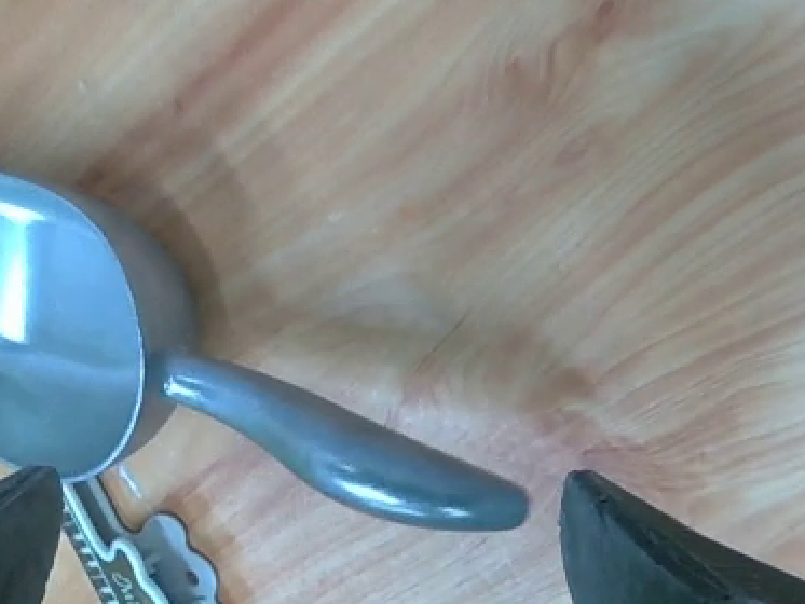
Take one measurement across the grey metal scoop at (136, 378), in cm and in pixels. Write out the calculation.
True size ≈ 5.9 cm
Edges: (67, 480), (191, 298)
Apparent size = √((191 − 67)² + (480 − 298)²) = 220 px
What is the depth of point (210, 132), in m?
0.227
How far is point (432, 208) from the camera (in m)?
0.208
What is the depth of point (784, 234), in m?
0.179
